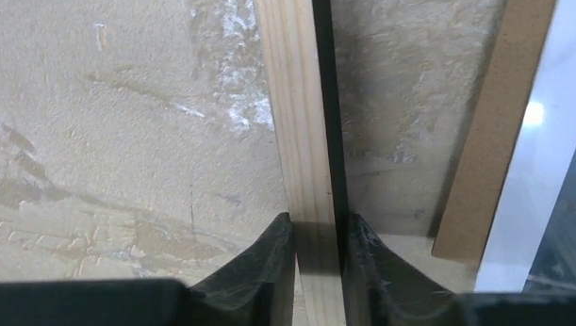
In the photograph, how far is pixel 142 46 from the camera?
0.139m

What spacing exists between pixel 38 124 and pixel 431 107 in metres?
0.151

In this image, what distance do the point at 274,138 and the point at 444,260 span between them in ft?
0.250

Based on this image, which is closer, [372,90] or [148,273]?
[372,90]

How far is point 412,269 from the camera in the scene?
89 millimetres

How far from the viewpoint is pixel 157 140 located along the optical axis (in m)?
0.158

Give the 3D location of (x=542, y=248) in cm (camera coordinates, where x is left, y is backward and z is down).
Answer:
(-8.4, -12.7, 2.8)

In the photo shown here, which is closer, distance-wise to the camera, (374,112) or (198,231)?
(374,112)

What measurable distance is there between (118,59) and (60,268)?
12.8cm

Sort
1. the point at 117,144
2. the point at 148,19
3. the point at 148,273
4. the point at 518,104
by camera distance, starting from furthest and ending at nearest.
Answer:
1. the point at 148,273
2. the point at 117,144
3. the point at 148,19
4. the point at 518,104

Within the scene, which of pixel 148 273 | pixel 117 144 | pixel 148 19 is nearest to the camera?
pixel 148 19

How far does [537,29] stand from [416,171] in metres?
0.055

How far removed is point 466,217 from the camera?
0.431 ft

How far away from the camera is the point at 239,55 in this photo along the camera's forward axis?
130mm

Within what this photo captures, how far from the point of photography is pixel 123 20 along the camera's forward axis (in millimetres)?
136

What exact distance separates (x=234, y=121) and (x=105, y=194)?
0.075 meters

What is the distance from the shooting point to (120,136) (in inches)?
6.37

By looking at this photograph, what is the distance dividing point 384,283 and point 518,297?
0.051m

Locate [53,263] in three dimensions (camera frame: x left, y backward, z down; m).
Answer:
(0.117, -0.218, 0.050)

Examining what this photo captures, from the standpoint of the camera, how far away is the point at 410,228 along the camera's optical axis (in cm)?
14.4

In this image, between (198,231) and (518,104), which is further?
(198,231)

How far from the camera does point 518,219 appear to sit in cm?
12.5

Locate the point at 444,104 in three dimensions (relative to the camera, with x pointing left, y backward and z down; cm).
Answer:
(-4.7, -11.8, -1.8)
